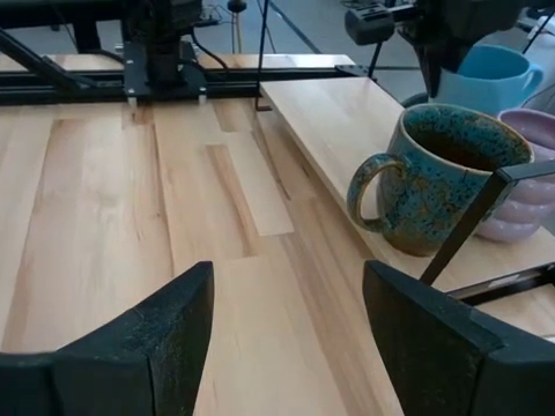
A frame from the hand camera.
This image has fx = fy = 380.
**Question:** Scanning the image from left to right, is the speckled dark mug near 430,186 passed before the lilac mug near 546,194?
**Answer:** Yes

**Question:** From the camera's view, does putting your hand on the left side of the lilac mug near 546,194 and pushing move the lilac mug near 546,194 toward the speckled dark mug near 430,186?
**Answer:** No

